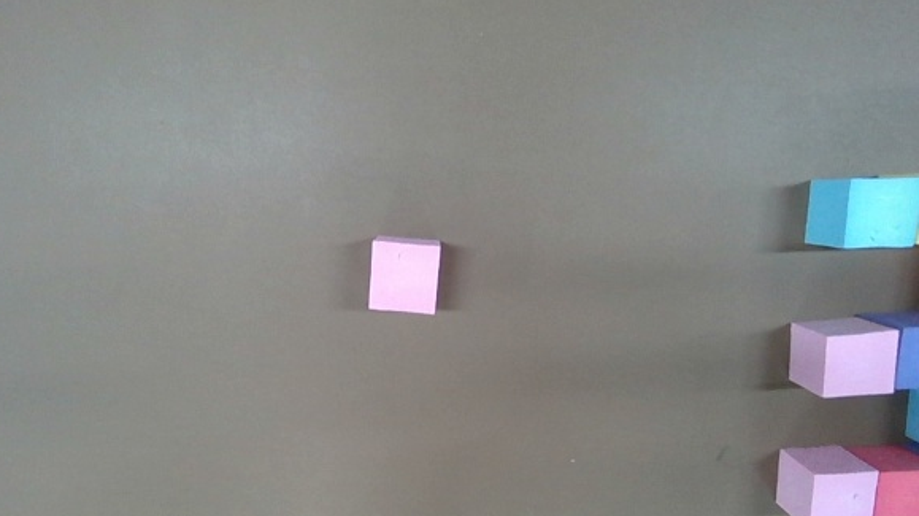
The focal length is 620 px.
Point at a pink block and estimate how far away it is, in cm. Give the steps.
Position in the image: (840, 356)
Endpoints: (844, 319), (844, 396)
Size in pixels = 396 - 319 = 77 px
Physical size ≈ 7.4 cm
Depth = focal length × physical size / size in pixels = 620 × 7.4 / 77 = 59.6 cm
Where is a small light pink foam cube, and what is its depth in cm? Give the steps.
Position in the image: (405, 264)
Endpoints: (401, 312), (407, 239)
Size in pixels = √((407 - 401)² + (312 - 239)²) = 73 px
Physical size ≈ 6.5 cm
Depth = focal length × physical size / size in pixels = 620 × 6.5 / 73 = 55.2 cm
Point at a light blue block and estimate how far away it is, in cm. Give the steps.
Position in the image: (853, 213)
Endpoints: (860, 178), (862, 246)
Size in pixels = √((862 - 860)² + (246 - 178)²) = 68 px
Physical size ≈ 5.8 cm
Depth = focal length × physical size / size in pixels = 620 × 5.8 / 68 = 52.9 cm
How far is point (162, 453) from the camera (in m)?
0.659
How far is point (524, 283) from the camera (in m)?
0.607
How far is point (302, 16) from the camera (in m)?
0.559
